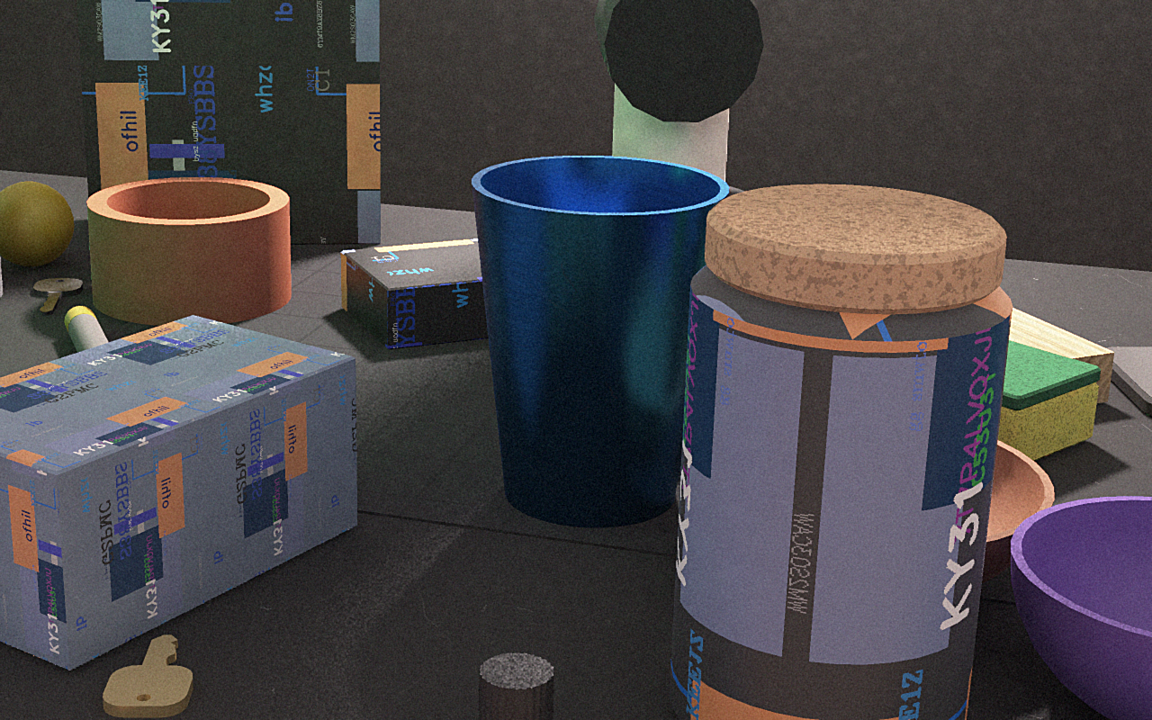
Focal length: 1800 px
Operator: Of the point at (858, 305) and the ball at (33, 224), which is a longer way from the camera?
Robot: Of the point at (858, 305) and the ball at (33, 224), the one with the larger depth is the ball at (33, 224).
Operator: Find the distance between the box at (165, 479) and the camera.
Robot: From the lens, the box at (165, 479) is about 0.533m away.
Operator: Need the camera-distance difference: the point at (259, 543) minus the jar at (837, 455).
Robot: From the viewpoint, the point at (259, 543) is farther than the jar at (837, 455) by approximately 0.139m.
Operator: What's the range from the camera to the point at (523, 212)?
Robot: The point at (523, 212) is at a depth of 0.582m.
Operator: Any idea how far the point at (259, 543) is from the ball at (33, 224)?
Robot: The distance of the point at (259, 543) from the ball at (33, 224) is about 0.374m.
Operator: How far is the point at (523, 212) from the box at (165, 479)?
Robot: A straight line from the point at (523, 212) to the box at (165, 479) would be 0.142m long.
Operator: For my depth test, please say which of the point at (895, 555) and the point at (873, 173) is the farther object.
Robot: In this photo, of the point at (895, 555) and the point at (873, 173), the more distant one is the point at (873, 173).
